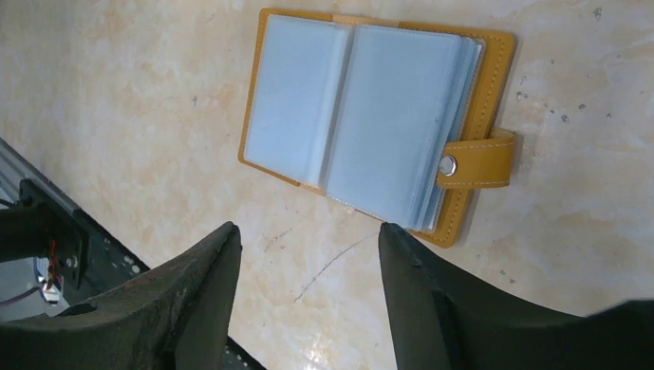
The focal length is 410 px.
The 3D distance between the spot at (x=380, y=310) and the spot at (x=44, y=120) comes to 51.0 cm.
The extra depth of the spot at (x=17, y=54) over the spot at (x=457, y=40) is 37.8 cm.
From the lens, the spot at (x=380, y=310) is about 23.6 cm away.
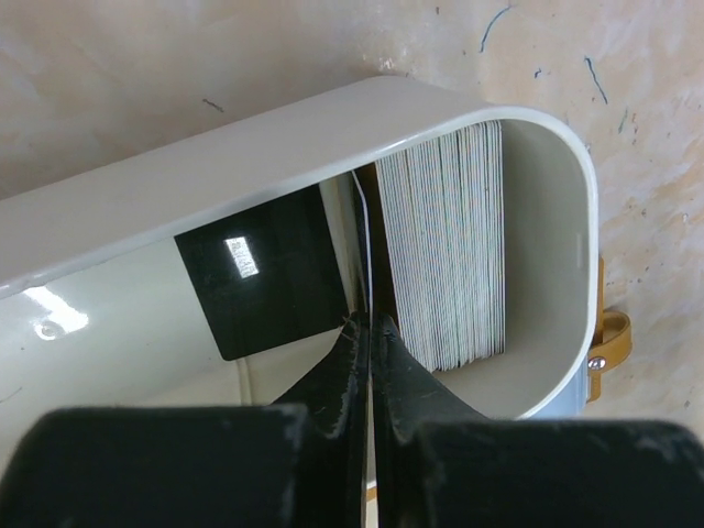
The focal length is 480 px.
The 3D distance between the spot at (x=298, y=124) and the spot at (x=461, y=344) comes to 8.7 cm.
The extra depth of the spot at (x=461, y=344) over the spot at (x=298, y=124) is 2.1 cm.
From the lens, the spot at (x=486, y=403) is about 15.2 cm away.
